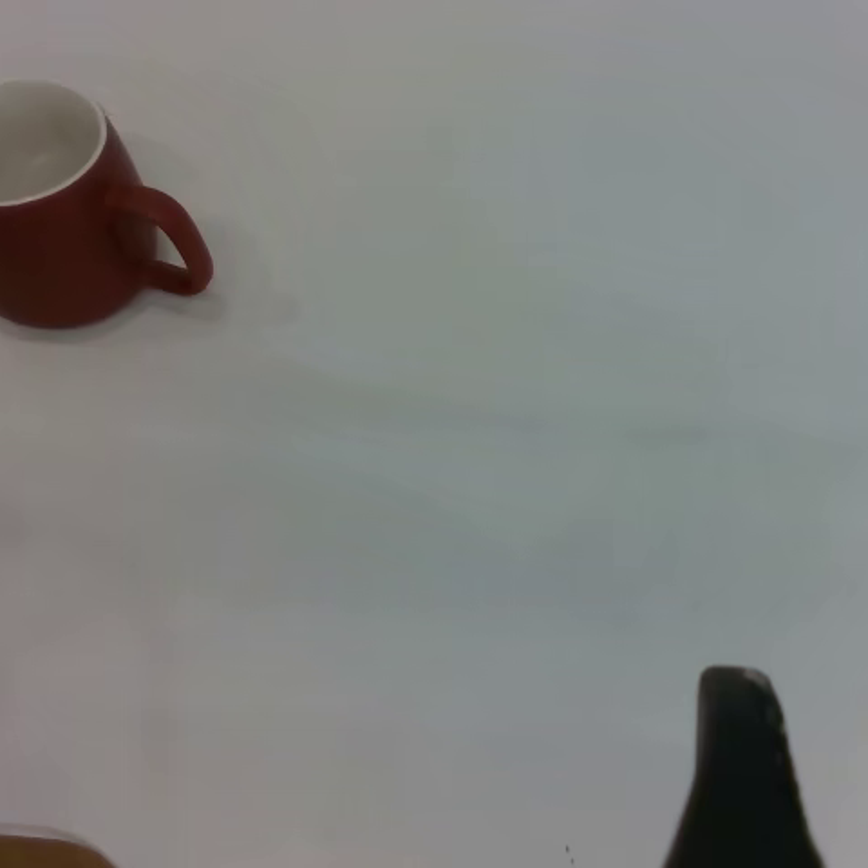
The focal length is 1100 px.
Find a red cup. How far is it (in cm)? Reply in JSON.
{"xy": [73, 207], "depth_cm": 48.0}
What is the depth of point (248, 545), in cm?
49.9
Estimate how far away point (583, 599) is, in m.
0.500
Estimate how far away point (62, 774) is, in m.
0.445
